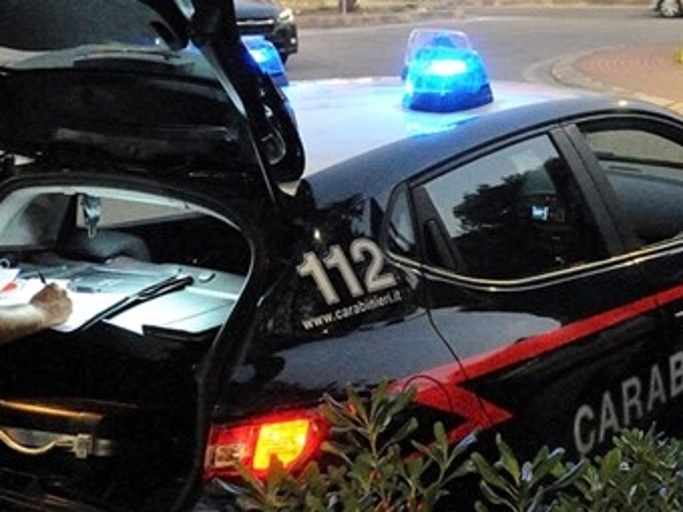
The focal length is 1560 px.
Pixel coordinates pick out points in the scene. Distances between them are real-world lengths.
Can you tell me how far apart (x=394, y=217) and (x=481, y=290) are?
30 centimetres

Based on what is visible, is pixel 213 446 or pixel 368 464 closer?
pixel 368 464

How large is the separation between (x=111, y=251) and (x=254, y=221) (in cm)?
101

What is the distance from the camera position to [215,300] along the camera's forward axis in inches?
152

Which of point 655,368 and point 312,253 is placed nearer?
point 312,253

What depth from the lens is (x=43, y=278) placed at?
13.8 ft

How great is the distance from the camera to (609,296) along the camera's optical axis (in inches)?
162

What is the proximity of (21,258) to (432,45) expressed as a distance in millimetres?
1334

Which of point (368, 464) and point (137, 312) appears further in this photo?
point (137, 312)

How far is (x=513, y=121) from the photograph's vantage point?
418 centimetres

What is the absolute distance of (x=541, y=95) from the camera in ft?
15.1

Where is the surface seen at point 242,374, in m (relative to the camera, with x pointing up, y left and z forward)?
(-0.25, 0.21, 3.28)

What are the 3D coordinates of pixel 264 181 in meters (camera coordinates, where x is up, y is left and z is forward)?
(0.17, 0.17, 3.52)

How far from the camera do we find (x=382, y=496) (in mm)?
2343

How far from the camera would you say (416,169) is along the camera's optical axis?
3792 millimetres

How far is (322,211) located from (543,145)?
3.05 ft

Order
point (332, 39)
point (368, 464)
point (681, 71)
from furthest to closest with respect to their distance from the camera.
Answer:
point (332, 39) → point (681, 71) → point (368, 464)

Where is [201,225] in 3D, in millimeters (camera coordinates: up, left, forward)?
(85, 397, 4469)

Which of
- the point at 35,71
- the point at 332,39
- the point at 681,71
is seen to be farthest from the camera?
the point at 332,39

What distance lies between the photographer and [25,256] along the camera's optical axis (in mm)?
4425

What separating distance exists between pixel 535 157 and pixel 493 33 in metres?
25.0

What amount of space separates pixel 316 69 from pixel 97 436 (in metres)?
17.7

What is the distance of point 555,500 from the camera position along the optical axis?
7.53 ft
